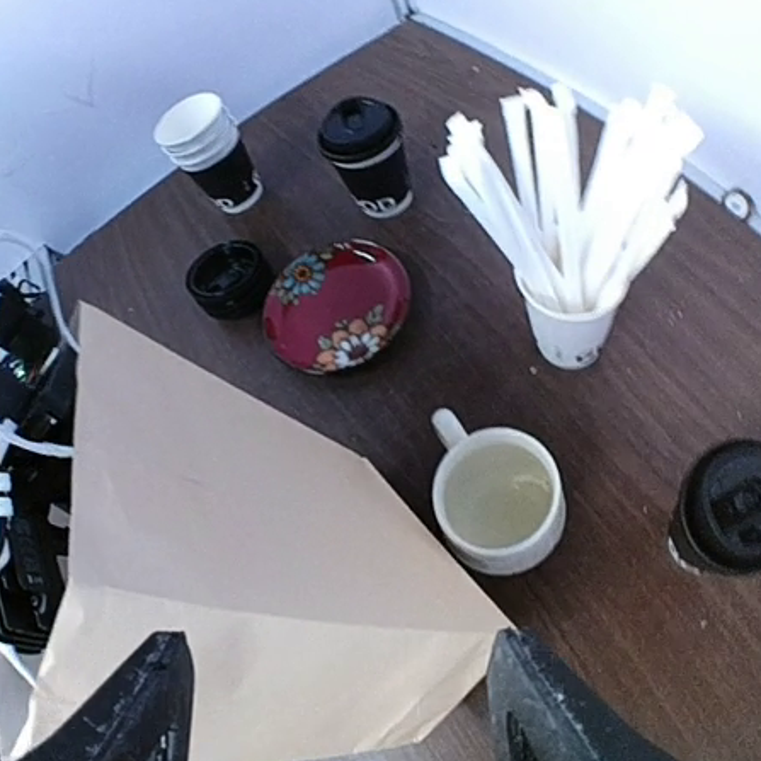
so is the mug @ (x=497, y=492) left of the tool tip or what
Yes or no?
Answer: no
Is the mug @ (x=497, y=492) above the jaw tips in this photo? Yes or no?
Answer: yes
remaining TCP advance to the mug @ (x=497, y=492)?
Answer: 0.305 m
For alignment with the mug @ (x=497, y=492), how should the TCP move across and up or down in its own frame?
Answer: right 0.134 m, down 0.194 m
